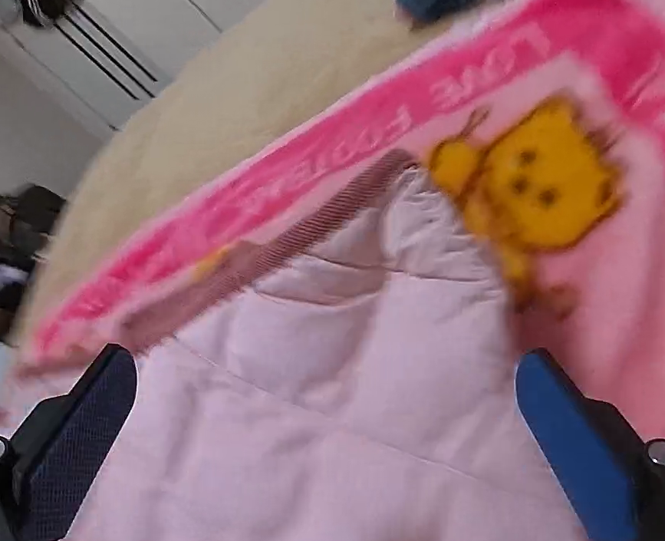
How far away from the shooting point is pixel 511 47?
39.5 cm

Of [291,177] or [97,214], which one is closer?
[291,177]

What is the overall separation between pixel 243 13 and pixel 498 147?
2.241 metres

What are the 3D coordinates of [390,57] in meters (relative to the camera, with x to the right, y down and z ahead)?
(0.076, -0.275, 0.563)

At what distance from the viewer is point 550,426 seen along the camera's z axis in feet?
0.302

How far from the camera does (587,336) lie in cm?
22.5

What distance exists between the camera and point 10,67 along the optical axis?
2.521m

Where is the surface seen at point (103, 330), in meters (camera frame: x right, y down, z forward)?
(-0.323, 0.091, 0.608)

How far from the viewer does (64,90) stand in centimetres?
280.7

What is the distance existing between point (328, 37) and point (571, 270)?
2.177 feet

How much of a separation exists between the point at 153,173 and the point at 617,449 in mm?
979

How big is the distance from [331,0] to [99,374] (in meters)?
0.985

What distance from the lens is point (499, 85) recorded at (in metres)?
0.382

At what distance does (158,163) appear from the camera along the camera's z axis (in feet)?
3.098

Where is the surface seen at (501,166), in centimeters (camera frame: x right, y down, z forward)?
(12.6, -7.5, 32.8)

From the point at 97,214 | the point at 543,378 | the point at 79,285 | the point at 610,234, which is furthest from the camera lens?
the point at 97,214

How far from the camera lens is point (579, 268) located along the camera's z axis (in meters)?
0.249

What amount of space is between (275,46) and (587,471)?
1000 millimetres

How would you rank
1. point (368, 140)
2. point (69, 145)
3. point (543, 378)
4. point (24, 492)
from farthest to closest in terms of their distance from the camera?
1. point (69, 145)
2. point (368, 140)
3. point (543, 378)
4. point (24, 492)

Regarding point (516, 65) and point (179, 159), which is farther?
point (179, 159)

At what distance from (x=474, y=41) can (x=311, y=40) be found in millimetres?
449

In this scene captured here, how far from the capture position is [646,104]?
0.260 metres

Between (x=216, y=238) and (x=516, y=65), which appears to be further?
(x=216, y=238)
